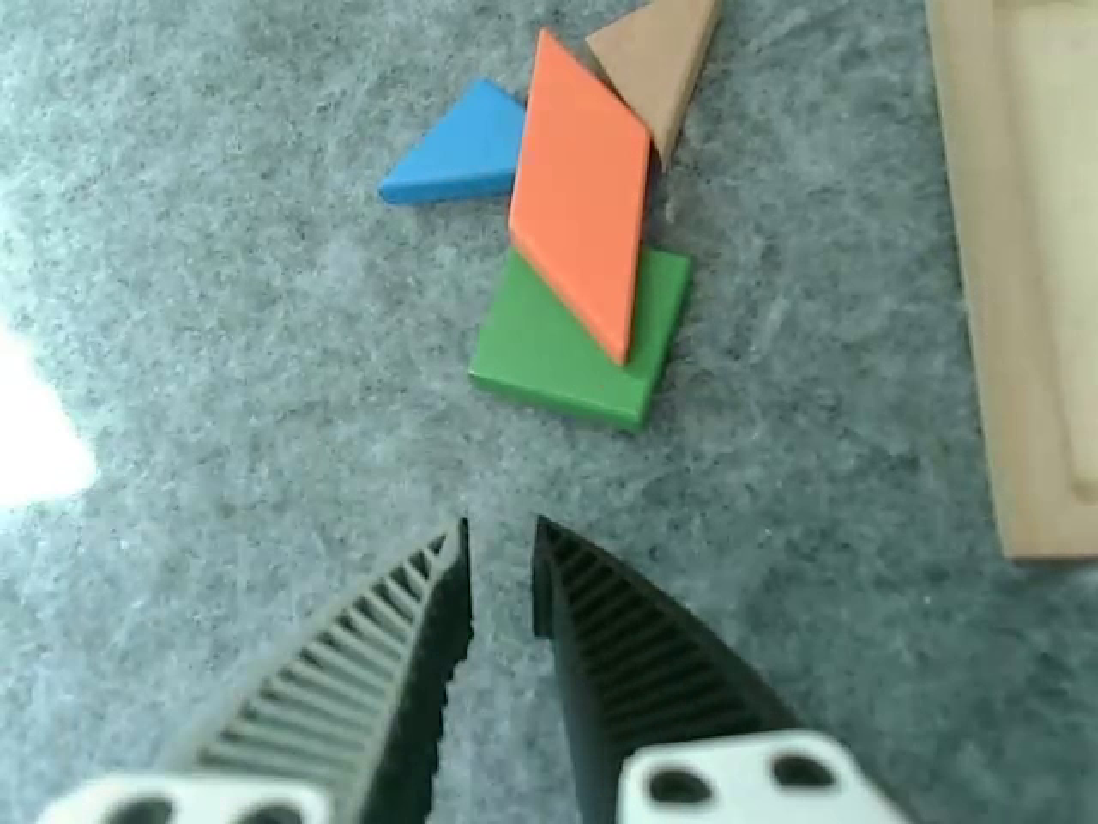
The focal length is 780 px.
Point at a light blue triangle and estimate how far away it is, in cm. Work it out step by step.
Location: (455, 151)
Edge pixels: (429, 202), (523, 103)
Size in pixels = sqrt((523 - 429)^2 + (202 - 103)^2) = 137 px
Real size: about 2.6 cm
Depth = focal length * real size / size in pixels = 780 * 2.6 / 137 = 14.8 cm
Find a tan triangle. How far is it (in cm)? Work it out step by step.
Location: (661, 52)
Edge pixels: (586, 46), (695, 84)
Size in pixels = sqrt((695 - 586)^2 + (84 - 46)^2) = 115 px
Real size: about 2.3 cm
Depth = focal length * real size / size in pixels = 780 * 2.3 / 115 = 15.6 cm
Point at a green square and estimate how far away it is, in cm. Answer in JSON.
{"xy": [549, 369], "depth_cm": 13.9}
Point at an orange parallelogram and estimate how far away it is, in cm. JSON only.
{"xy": [580, 189], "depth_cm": 14.5}
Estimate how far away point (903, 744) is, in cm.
12.7
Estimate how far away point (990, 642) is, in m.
0.125
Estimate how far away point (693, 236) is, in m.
0.143
